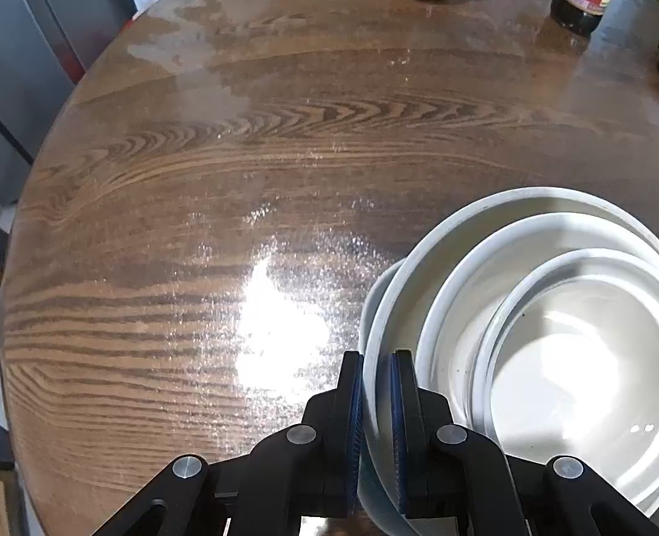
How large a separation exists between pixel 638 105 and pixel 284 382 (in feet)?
1.335

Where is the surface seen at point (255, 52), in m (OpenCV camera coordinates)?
(-0.073, -0.194, 0.302)

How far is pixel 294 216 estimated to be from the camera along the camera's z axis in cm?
23.1

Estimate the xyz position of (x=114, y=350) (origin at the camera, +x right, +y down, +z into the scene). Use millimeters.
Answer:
(-138, 51, 207)

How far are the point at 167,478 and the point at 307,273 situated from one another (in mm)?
157

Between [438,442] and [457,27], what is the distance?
0.374 m

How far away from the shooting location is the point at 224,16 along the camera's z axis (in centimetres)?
33.8

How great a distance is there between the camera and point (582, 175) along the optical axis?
0.229 meters

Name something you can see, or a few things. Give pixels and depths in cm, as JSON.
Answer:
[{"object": "wooden table", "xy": [277, 139], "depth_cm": 25.6}]

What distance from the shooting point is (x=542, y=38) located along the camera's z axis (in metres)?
0.299

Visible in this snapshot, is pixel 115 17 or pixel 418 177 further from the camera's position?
pixel 115 17

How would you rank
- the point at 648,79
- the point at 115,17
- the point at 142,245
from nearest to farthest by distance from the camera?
1. the point at 142,245
2. the point at 648,79
3. the point at 115,17

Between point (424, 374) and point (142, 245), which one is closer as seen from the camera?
point (424, 374)

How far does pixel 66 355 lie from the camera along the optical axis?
20.7 centimetres

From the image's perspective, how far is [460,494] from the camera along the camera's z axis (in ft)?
0.205

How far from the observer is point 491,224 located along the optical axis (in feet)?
0.393

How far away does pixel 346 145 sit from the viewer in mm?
250

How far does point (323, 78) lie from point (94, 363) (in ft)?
0.883
